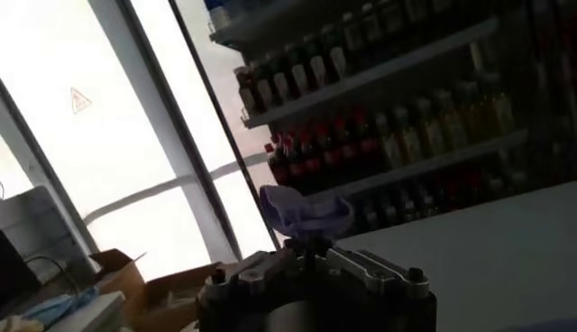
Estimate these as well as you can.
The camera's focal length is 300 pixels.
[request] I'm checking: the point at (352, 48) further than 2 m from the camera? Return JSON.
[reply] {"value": false}
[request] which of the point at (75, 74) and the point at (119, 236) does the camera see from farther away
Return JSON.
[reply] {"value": "point at (119, 236)"}
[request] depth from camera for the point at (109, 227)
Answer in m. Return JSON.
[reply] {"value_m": 2.32}
